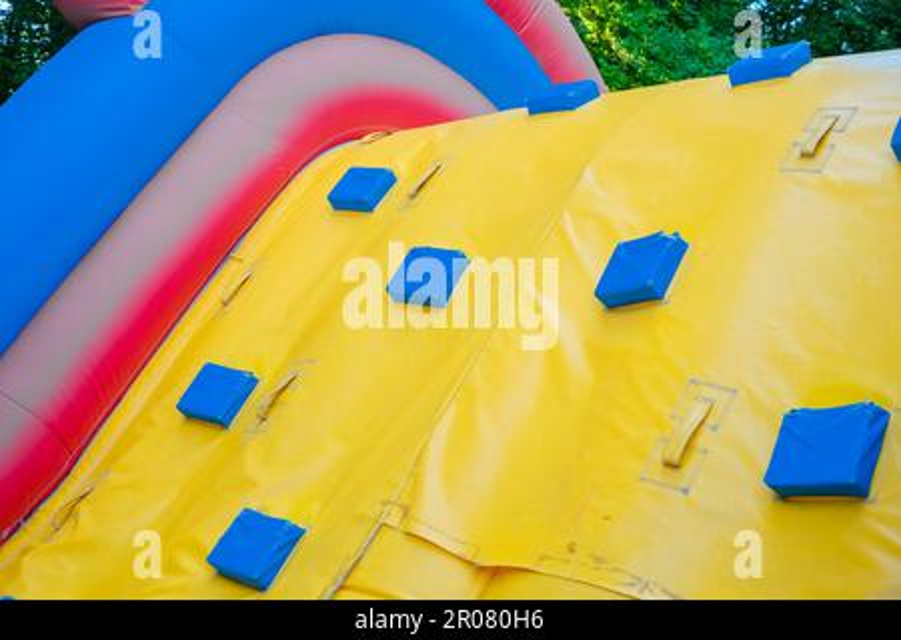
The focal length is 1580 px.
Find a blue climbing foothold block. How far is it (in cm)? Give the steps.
Position in the image: (827, 451)
Endpoints: (763, 481), (887, 423)
Span in pixels = √((887 - 763)² + (481 - 423)²) = 137 px
Real span ≈ 24.0 cm
Distance = focal length · real span / span in pixels = 1580 · 24.0 / 137 = 276.8 cm
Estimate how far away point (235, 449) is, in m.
3.635
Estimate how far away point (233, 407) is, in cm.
375.2
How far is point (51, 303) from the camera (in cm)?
398.7
